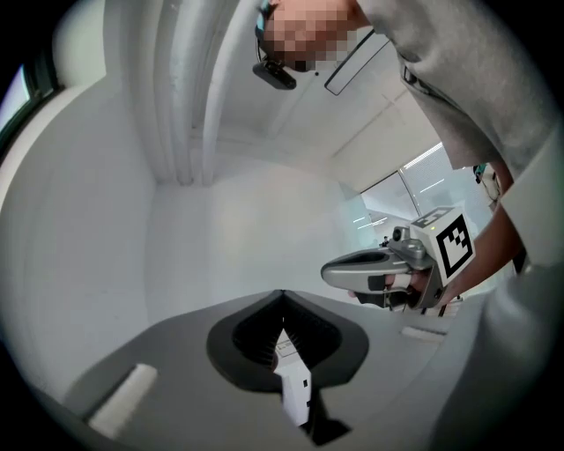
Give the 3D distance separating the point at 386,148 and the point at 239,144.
About 2.15 m.
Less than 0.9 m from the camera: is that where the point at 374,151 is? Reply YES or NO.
NO.
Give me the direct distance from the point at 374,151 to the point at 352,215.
About 1.09 m.
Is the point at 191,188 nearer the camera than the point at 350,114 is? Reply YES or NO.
YES.
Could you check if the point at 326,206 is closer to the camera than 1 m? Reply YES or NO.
NO.
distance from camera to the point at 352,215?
About 2.04 m.
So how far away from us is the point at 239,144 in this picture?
About 1.43 m.
